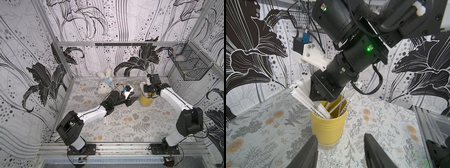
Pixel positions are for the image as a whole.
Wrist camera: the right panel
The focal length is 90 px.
**Question:** Is the straws at pixel (305, 96) further left than the gripper is?
(1) No
(2) Yes
**Answer:** (2) Yes

**Question:** Is the cup at pixel (328, 125) sitting left or right of the fingertips?
(1) right
(2) left
**Answer:** (2) left

**Question:** How much reach is still needed along the approach axis to get level with the straws at pixel (305, 96)?
(1) 20.2 cm
(2) 13.2 cm
**Answer:** (2) 13.2 cm

**Question:** Along the approach vector, what's the offset from the TCP to the cup at pixel (328, 125)?
(1) 11.1 cm
(2) 7.4 cm
**Answer:** (1) 11.1 cm

